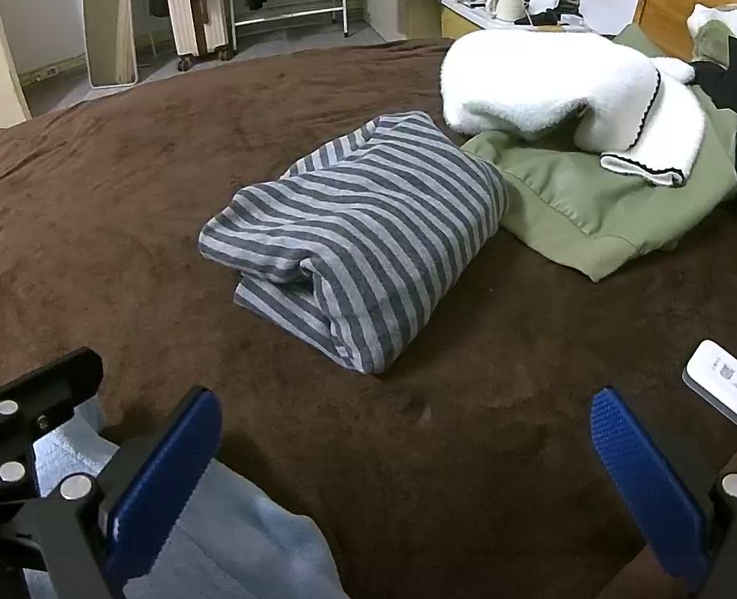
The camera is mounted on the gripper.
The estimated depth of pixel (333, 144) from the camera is 515 mm.
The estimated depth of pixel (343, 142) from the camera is 511 mm.
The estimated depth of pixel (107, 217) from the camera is 527 mm.
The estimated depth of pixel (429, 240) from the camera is 363 mm.
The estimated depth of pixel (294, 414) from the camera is 363 mm.
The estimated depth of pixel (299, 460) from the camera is 338 mm.
